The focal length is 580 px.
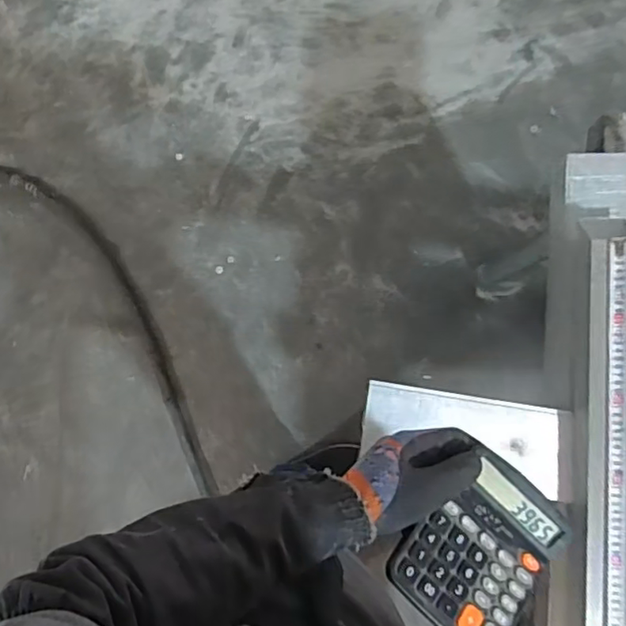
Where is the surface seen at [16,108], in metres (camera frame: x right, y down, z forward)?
(-0.800, -0.543, 1.524)

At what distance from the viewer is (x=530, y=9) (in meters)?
1.644

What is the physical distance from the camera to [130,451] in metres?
1.425

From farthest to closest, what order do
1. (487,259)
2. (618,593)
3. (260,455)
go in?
(487,259) > (260,455) > (618,593)

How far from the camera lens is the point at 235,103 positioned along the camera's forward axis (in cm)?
157.7

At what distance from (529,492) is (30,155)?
146.5 centimetres

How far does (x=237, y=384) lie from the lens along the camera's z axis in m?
1.478

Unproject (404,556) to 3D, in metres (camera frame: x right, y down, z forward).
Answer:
(0.072, 0.199, 0.471)

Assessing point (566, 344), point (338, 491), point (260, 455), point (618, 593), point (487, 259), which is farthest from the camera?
point (487, 259)

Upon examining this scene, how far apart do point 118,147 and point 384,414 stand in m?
1.097

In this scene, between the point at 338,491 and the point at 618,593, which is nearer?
the point at 338,491

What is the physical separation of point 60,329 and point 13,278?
0.614 ft

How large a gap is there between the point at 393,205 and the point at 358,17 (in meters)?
0.516

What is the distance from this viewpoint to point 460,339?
4.947ft

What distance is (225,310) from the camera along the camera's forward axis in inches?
60.02

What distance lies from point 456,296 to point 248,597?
118.9cm

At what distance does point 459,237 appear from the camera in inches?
60.52

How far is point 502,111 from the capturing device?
161.0 centimetres

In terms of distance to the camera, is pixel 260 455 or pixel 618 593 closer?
pixel 618 593

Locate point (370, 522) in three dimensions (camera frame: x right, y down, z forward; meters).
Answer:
(0.044, 0.170, 0.465)

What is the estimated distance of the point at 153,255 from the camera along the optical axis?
149.0 cm

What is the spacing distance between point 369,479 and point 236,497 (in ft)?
0.362

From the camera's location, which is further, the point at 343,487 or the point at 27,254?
the point at 27,254
